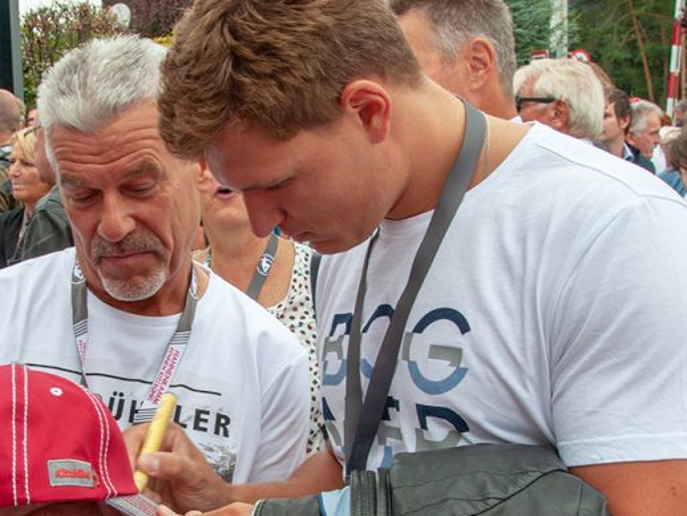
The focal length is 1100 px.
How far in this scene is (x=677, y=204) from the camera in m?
1.56

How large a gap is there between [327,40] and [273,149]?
0.17 m

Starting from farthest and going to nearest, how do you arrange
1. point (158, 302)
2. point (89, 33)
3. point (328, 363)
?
point (89, 33), point (158, 302), point (328, 363)

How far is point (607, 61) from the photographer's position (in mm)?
52556

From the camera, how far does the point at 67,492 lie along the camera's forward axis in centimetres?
143

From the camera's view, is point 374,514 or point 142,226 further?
point 142,226

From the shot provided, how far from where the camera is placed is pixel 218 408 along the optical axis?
2.16m

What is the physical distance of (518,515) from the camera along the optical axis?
1.40 metres

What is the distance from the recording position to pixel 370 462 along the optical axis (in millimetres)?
1715

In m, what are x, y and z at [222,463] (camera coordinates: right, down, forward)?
(-0.24, 0.40, 2.13)

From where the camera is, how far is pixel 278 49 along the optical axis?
1541mm

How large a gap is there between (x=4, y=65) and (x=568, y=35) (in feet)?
54.9

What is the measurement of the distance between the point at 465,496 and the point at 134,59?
1216mm

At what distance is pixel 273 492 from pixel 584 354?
2.43 feet

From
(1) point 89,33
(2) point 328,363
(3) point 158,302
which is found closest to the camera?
(2) point 328,363

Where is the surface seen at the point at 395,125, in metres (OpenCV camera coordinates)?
(0.07, -0.19, 1.65)

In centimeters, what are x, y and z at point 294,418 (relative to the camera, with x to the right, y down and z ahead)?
(-10, 34, 230)

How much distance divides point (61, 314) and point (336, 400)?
0.67 metres

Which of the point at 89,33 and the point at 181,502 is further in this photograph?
the point at 89,33

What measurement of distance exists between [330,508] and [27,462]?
408 millimetres

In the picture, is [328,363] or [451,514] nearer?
[451,514]

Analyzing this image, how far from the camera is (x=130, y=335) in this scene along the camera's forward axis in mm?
2200

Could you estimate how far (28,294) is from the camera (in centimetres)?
222
